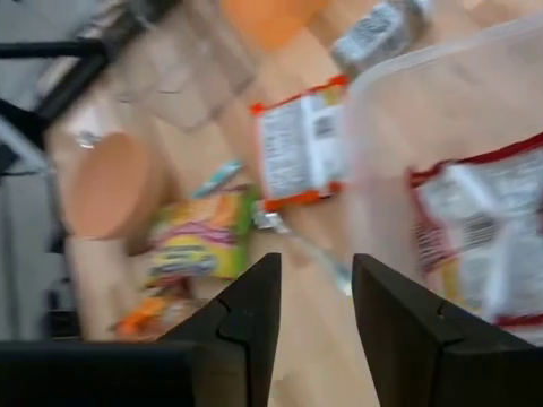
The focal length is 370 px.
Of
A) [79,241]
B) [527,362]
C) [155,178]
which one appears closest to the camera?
[527,362]

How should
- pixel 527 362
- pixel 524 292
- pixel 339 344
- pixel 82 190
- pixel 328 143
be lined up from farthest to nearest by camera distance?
pixel 82 190 → pixel 328 143 → pixel 339 344 → pixel 524 292 → pixel 527 362

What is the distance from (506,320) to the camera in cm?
22.5

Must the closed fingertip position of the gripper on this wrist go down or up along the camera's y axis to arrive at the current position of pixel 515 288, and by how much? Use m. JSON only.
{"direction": "down", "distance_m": 0.033}

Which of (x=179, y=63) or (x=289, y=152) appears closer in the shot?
(x=289, y=152)

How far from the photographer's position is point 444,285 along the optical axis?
0.818ft

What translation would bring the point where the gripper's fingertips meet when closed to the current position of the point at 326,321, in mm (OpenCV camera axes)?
(40, 98, 252)

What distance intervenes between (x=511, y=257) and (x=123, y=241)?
0.45 metres

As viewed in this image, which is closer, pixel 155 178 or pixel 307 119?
pixel 307 119

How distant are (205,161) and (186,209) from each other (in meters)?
0.09

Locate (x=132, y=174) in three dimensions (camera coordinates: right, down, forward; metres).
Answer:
(-0.191, -0.040, 0.515)

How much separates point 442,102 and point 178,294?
0.37 metres

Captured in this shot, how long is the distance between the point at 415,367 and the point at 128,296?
0.50 m

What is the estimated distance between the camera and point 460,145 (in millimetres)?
346

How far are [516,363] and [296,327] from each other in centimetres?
35.0

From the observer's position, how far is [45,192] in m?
0.69

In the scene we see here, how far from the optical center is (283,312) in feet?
1.26

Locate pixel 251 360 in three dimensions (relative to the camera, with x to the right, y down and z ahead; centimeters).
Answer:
(-0.3, 2.7, 6.3)

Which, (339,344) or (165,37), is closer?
(339,344)

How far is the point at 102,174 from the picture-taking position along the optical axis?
53.4 cm

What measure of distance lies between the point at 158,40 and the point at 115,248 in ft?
1.20

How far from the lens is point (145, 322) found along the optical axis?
45.4 cm

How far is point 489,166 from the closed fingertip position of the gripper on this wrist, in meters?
0.20

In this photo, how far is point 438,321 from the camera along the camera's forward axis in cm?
6.4

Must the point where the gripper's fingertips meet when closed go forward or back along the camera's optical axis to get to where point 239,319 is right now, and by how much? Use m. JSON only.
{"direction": "back", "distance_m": 0.042}

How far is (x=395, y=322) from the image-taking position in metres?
0.07

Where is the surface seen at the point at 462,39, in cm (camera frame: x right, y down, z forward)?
(20.0, -17.2, 37.6)
